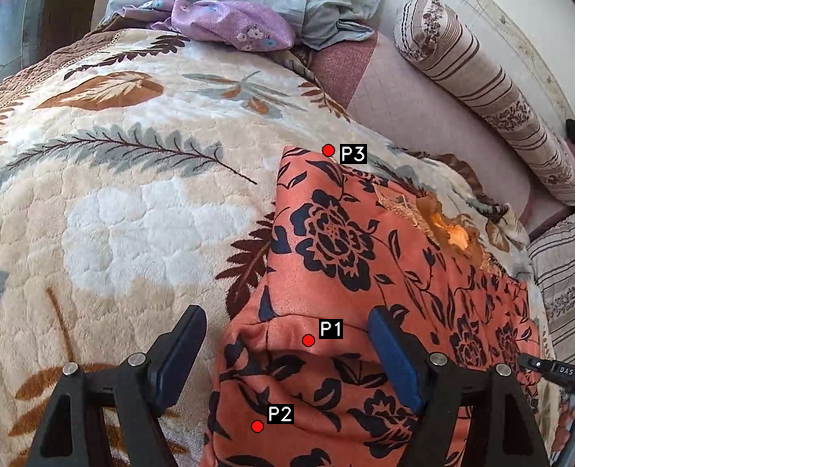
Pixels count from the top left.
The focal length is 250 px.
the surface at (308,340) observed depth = 11.3 centimeters
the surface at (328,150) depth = 29.1 centimeters
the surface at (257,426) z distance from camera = 9.3 centimeters
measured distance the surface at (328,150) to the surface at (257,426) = 28.5 centimeters
